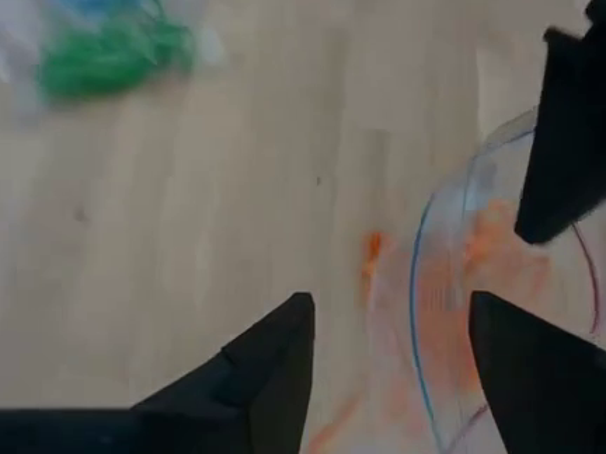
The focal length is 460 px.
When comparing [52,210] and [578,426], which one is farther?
[52,210]

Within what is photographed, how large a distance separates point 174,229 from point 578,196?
273mm

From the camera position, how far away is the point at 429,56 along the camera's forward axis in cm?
42.8

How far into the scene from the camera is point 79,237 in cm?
33.8

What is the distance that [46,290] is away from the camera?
12.77 inches

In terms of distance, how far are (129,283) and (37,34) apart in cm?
21.2

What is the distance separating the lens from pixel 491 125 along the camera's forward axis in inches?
16.30

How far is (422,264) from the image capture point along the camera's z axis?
0.363m

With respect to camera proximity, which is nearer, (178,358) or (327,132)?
(178,358)

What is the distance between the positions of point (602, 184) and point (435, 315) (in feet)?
0.709

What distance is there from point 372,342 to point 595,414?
290mm

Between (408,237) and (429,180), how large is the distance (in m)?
0.058

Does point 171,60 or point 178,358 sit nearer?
point 178,358

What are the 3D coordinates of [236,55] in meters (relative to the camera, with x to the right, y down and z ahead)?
(-0.056, -0.148, 0.400)

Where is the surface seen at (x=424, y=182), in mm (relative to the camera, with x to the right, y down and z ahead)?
(106, -38, 386)

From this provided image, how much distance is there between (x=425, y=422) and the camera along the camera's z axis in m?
0.326

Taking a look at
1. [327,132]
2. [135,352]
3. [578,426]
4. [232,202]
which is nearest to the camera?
[578,426]

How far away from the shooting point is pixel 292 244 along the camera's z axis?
35.5 centimetres

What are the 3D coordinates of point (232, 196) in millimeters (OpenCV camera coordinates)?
(-53, -23, 361)

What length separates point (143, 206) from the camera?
350mm

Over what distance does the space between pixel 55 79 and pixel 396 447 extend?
0.367 metres

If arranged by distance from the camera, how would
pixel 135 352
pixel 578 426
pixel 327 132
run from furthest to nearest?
pixel 327 132, pixel 135 352, pixel 578 426

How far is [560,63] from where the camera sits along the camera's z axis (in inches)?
6.06
